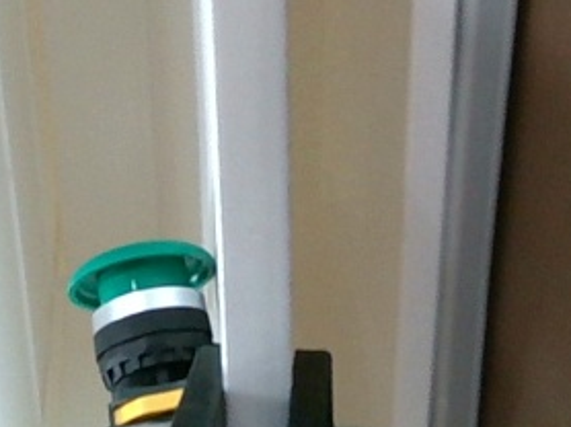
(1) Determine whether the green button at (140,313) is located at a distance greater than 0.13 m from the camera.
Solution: Yep
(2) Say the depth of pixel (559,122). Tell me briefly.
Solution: 0.201 m from the camera.
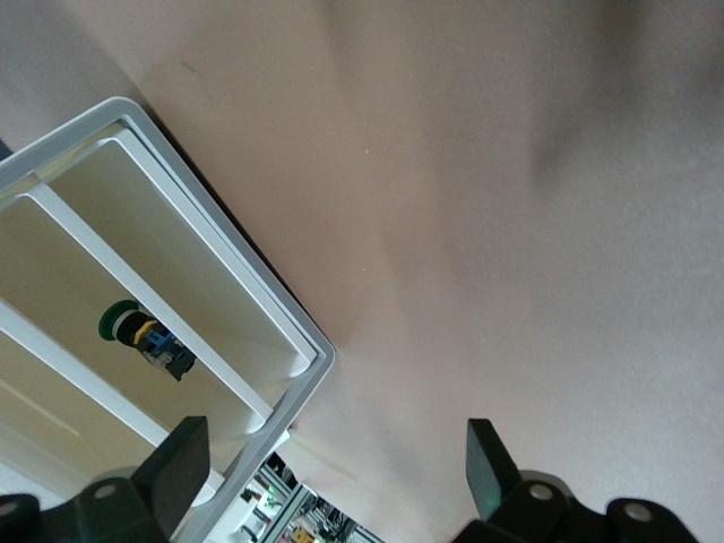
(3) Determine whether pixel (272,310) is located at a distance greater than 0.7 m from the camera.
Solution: Nope
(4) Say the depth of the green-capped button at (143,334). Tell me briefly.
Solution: 0.345 m from the camera.
